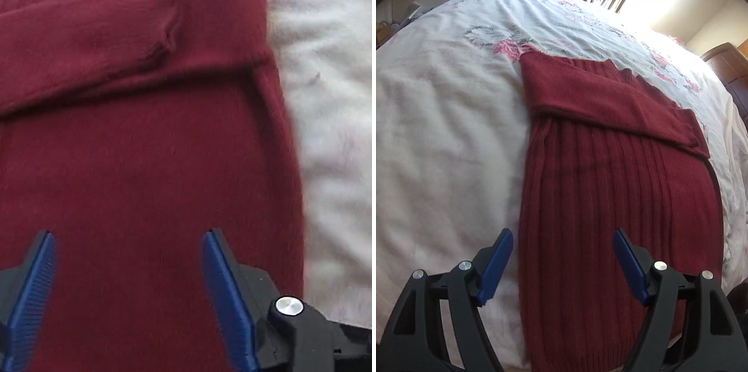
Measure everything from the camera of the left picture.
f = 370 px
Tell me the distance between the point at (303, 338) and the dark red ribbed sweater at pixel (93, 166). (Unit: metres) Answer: 0.23 m
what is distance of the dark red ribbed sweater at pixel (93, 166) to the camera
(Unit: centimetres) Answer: 28 cm
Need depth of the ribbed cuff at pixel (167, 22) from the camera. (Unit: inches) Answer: 11 in
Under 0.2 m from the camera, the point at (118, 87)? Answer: nope
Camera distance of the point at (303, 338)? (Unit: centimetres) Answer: 7 cm
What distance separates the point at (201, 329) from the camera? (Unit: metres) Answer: 0.24 m
